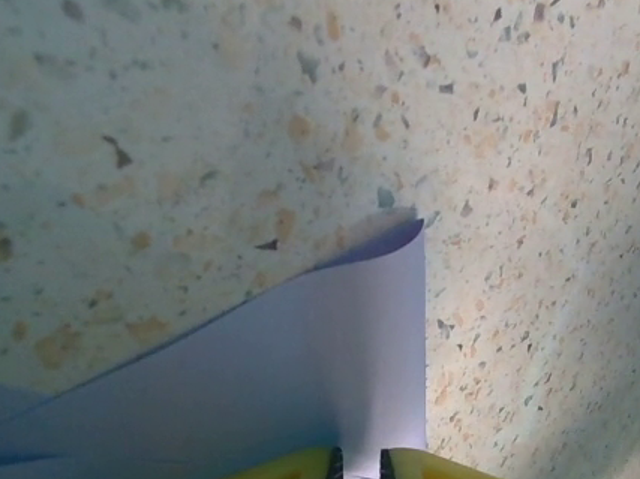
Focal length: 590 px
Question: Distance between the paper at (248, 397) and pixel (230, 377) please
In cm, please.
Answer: I get 0.5 cm.

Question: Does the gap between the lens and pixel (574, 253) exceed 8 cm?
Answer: Yes.

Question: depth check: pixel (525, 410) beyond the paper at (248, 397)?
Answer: Yes.

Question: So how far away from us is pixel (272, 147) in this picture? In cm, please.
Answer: Roughly 6.5 cm.

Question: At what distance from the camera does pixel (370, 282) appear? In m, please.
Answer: That's 0.084 m.

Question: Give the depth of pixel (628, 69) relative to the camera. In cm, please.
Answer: Depth: 12.1 cm.

